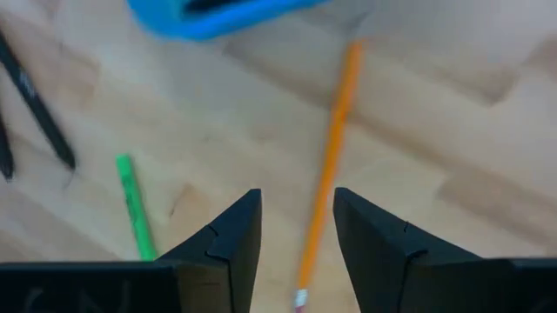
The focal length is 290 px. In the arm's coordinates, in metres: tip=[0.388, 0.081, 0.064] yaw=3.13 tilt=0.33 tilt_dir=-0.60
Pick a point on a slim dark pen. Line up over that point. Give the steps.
Slim dark pen: pixel (16, 72)
Going straight down, the gripper lands at: (326, 166)
Error right in the image: about -0.231 m
Error up in the image: about 0.060 m
Image right, in the arm's axes = (cos(yaw), sin(yaw)) = (cos(3.13), sin(3.13)) = (-1.000, 0.012)
Image up, in the arm's axes = (-sin(yaw), cos(yaw)) = (-0.012, -1.000)
Move = error right * image right + error up * image up = -0.231 * (-1.000, 0.012) + 0.060 * (-0.012, -1.000) = (0.230, -0.063) m
New position = tip + move = (0.388, 0.081) + (0.230, -0.063) = (0.618, 0.018) m
Length of the move = sqrt(0.230^2 + (-0.063)^2) = 0.238 m
Already lined up (within 0.02 m)? 0.238 >= 0.02, so no
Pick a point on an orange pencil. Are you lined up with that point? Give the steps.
Orange pencil: pixel (354, 51)
Going straight down, the gripper lands at: (326, 166)
Error right in the image: about 0.014 m
Error up in the image: about 0.067 m
Image right, in the arm's axes = (cos(yaw), sin(yaw)) = (cos(3.13), sin(3.13)) = (-1.000, 0.012)
Image up, in the arm's axes = (-sin(yaw), cos(yaw)) = (-0.012, -1.000)
Move = error right * image right + error up * image up = 0.014 * (-1.000, 0.012) + 0.067 * (-0.012, -1.000) = (-0.015, -0.067) m
New position = tip + move = (0.388, 0.081) + (-0.015, -0.067) = (0.373, 0.014) m
Length of the move = sqrt((-0.015)^2 + (-0.067)^2) = 0.069 m
Lined up (within 0.02 m)? 0.069 >= 0.02, so no
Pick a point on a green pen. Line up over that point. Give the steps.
Green pen: pixel (136, 209)
Going straight down, the gripper lands at: (326, 166)
Error right in the image: about -0.139 m
Error up in the image: about -0.041 m
Image right, in the arm's axes = (cos(yaw), sin(yaw)) = (cos(3.13), sin(3.13)) = (-1.000, 0.012)
Image up, in the arm's axes = (-sin(yaw), cos(yaw)) = (-0.012, -1.000)
Move = error right * image right + error up * image up = -0.139 * (-1.000, 0.012) + (-0.041) * (-0.012, -1.000) = (0.139, 0.039) m
New position = tip + move = (0.388, 0.081) + (0.139, 0.039) = (0.527, 0.120) m
Length of the move = sqrt(0.139^2 + 0.039^2) = 0.144 m
Already lined up (within 0.02 m)? 0.144 >= 0.02, so no
